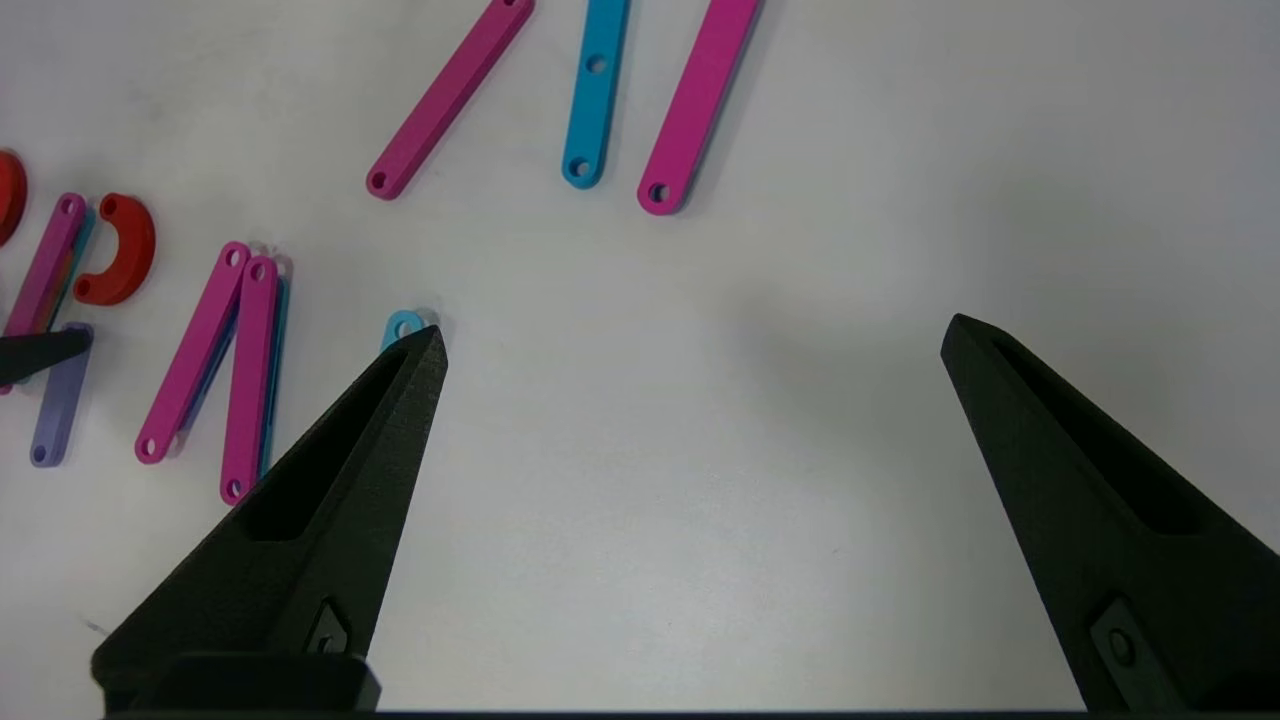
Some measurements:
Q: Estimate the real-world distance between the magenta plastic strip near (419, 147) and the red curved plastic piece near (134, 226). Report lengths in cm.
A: 19.3
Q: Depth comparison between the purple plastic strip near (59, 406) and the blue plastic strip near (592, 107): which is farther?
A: purple plastic strip
